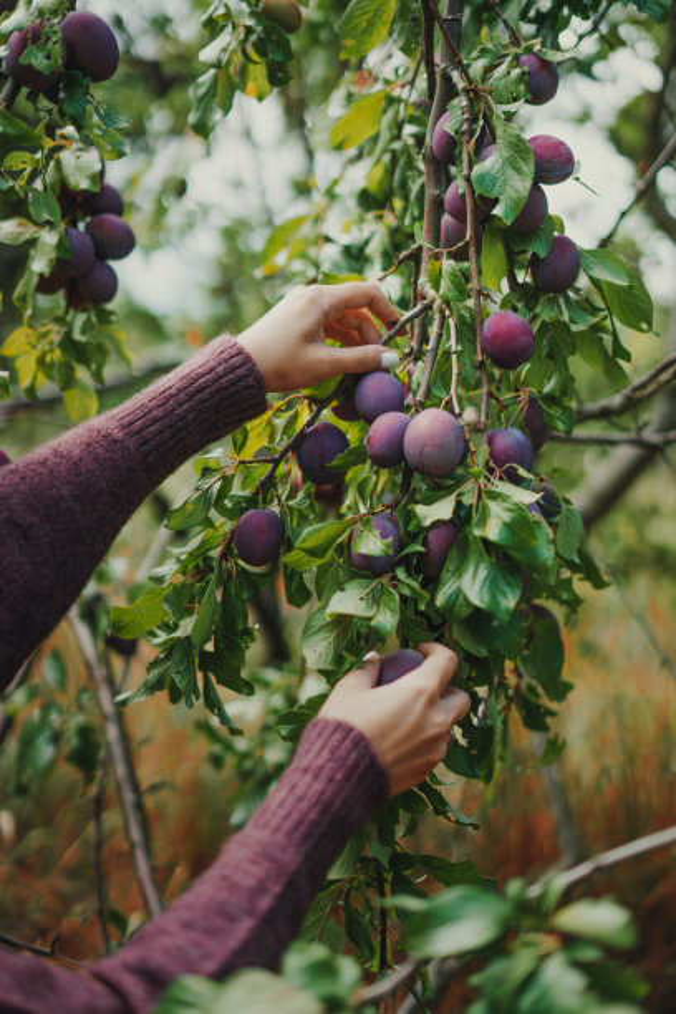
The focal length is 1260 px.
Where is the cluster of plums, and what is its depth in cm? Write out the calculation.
Position in the image: (535, 202)
Opposite edges: (519, 57), (535, 287)
Apparent size = sqrt((535 - 519)^2 + (287 - 57)^2) = 231 px
Physical size ≈ 16.0 cm
Distance = focal length * physical size / apparent size = 1260 * 16.0 / 231 = 87.3 cm
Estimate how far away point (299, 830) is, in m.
0.745
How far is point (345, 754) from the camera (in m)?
0.762
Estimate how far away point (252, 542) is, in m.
0.877
